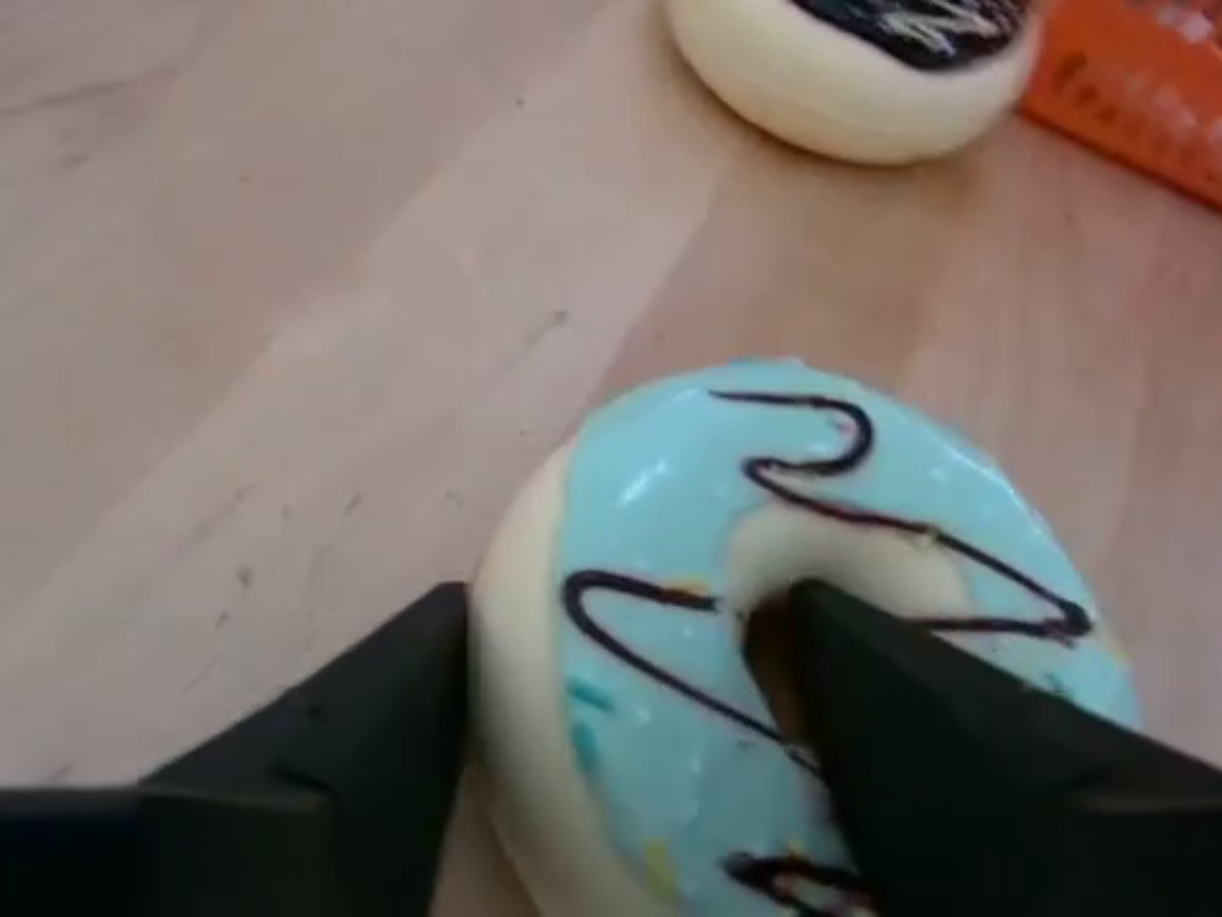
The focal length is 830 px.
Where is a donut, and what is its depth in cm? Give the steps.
Location: (877, 80)
Endpoints: (706, 81), (1024, 81)
Size in the image = 1024 - 706 = 318 px
Actual size: about 6.7 cm
Distance = focal length * actual size / size in the image = 830 * 6.7 / 318 = 17.5 cm
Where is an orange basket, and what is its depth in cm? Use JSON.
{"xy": [1202, 87], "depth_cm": 17.9}
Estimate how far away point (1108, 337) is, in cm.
16.6
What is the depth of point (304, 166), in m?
0.144
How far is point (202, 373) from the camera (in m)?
0.123
